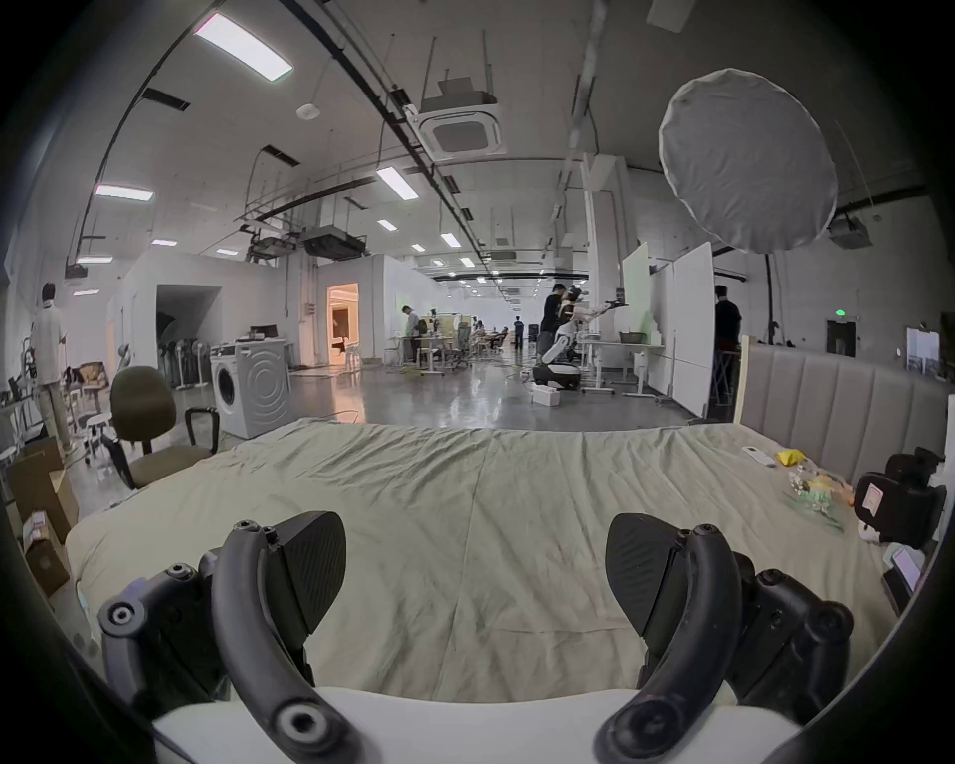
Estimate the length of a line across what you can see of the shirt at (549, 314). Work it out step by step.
True size ≈ 59.3 cm
Opposite edges: (547, 331), (554, 293)
Size in the image = √((554 - 547)² + (331 - 293)²) = 39 px
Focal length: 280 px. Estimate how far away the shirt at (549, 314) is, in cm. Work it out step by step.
Depth = focal length · true size / size in the image = 280 · 59.3 / 39 = 425.7 cm
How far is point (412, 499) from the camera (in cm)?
56.9
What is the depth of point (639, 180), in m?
4.989
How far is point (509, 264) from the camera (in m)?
7.492
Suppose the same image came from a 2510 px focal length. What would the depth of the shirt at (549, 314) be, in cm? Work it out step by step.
Depth = focal length · true size / size in the image = 2510 · 59.3 / 39 = 3816.5 cm
